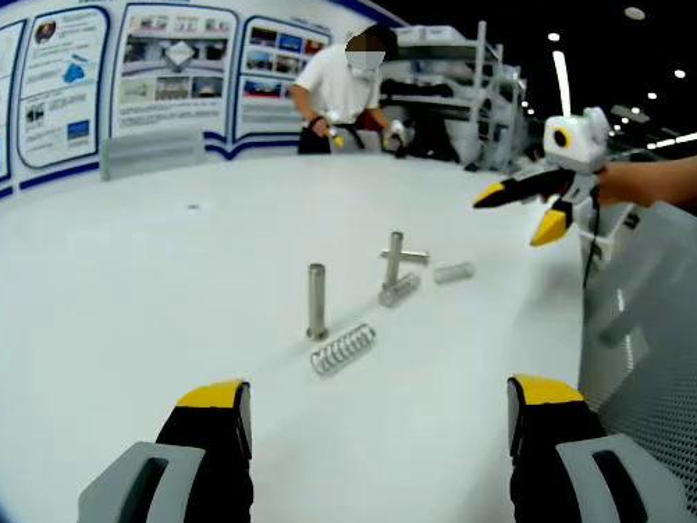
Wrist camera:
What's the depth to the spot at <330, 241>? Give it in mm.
Roughly 389 millimetres.

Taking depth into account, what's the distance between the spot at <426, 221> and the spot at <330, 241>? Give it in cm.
Roughly 20.3 centimetres.

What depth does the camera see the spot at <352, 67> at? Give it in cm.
Roughly 126.4 centimetres.

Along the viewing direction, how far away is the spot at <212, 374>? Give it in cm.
Roughly 17.1 centimetres.

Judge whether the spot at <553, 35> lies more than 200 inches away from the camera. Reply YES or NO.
NO.

